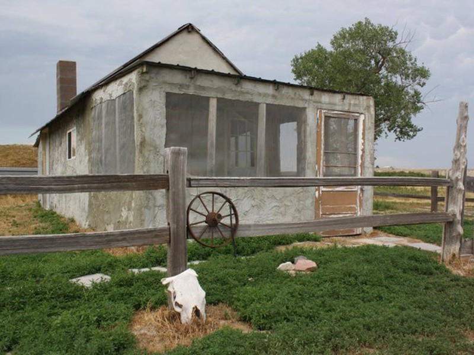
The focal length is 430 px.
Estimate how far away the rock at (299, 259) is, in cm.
590.2
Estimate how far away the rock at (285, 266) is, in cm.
560.9
